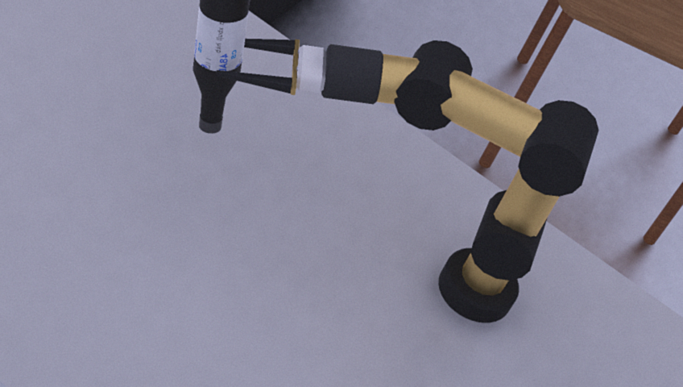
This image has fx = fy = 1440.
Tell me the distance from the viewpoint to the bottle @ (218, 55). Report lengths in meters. 1.75 m
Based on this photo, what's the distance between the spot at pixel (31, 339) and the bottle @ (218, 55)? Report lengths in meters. 0.41 m
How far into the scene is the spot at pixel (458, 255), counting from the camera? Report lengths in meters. 1.90 m
